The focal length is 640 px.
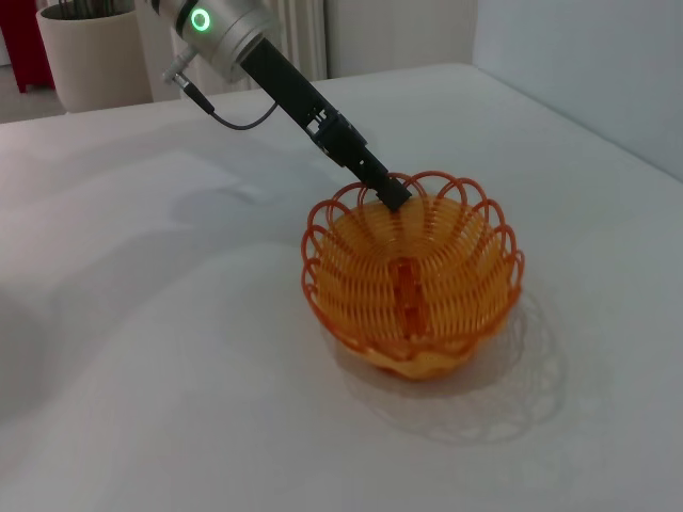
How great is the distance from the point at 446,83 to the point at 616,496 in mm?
568

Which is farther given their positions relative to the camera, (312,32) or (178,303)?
(312,32)

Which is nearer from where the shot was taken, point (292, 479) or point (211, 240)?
point (292, 479)

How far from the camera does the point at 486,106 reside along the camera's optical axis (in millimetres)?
695

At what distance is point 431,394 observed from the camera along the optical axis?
33.8cm

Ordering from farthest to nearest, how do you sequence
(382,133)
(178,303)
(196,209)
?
(382,133) → (196,209) → (178,303)

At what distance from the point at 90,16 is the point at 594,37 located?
66.59 inches

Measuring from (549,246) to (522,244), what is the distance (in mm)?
18

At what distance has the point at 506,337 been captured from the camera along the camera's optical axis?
374 mm

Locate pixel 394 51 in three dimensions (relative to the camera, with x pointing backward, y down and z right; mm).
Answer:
(-1353, -429, 96)

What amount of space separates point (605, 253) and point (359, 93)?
0.387m

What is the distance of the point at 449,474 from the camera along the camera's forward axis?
29.6cm

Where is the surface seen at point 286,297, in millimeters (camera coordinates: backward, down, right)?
(-414, 26, -40)

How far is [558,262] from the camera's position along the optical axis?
438 mm

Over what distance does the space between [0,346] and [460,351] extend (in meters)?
0.266

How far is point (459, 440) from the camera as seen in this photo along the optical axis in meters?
0.312

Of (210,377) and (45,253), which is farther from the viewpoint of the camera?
(45,253)

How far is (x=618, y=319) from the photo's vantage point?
0.386 metres

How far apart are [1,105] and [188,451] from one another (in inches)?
96.95

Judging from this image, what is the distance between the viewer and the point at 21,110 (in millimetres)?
2316

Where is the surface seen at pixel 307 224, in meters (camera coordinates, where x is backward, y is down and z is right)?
(-0.460, -0.023, -0.029)

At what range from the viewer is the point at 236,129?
25.70 inches

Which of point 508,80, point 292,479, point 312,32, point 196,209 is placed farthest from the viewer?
point 312,32
